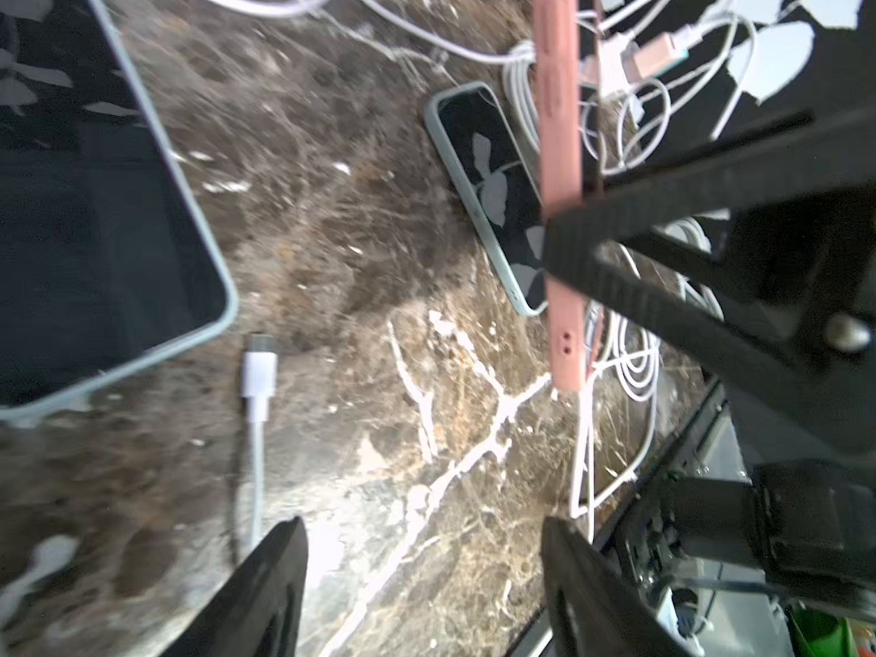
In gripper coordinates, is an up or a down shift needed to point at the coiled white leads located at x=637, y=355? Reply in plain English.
In the gripper's own frame, the vertical direction toward the coiled white leads located at x=637, y=355 is down.

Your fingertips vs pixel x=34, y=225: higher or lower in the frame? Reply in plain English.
In the frame, the fingertips appear lower than pixel x=34, y=225.

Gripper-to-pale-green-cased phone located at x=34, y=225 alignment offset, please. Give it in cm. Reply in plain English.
11.3 centimeters to the left and 6.1 centimeters up to line up with the pale-green-cased phone located at x=34, y=225.

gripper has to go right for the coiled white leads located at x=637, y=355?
yes

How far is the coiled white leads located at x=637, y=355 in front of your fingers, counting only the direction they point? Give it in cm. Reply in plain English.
The coiled white leads located at x=637, y=355: 24.2 centimeters.

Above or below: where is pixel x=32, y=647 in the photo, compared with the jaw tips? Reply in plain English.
Pixel x=32, y=647 appears below the jaw tips in the photo.

